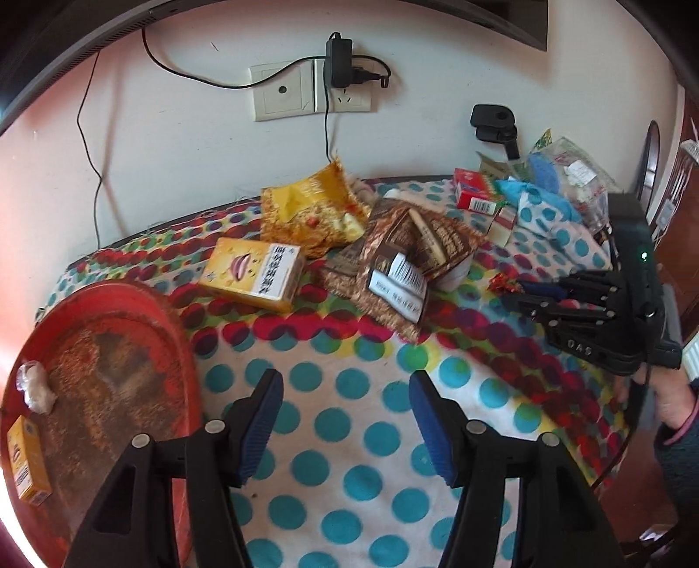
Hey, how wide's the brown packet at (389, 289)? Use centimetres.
about 5.0 cm
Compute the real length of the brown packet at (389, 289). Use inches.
about 3.8 in
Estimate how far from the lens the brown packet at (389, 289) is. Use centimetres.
about 19.1 cm
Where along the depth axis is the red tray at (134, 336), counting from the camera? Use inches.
about 8.1 in
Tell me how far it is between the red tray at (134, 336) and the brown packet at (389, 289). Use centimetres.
about 24.5 cm
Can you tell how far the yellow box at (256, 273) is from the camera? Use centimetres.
about 21.4 cm
